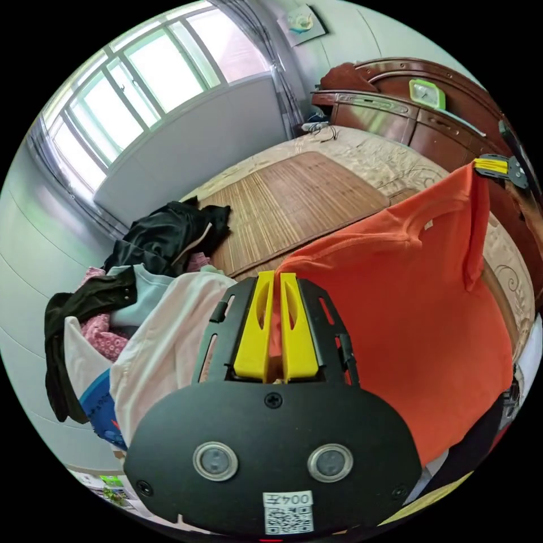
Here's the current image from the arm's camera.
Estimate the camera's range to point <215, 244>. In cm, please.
60.6 centimetres.
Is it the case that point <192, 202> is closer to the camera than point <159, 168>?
Yes.
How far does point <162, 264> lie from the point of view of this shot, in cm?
40.0 centimetres.
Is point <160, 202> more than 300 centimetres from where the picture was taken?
No.
